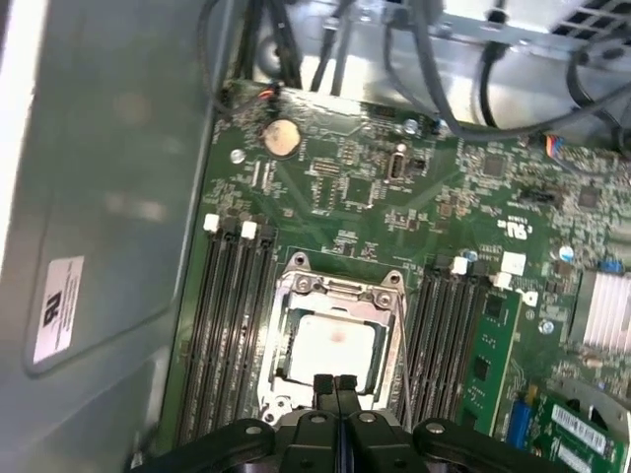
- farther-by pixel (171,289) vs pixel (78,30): 4.7 inches
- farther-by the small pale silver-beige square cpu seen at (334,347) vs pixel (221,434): 4.6 inches
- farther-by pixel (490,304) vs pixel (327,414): 3.5 inches
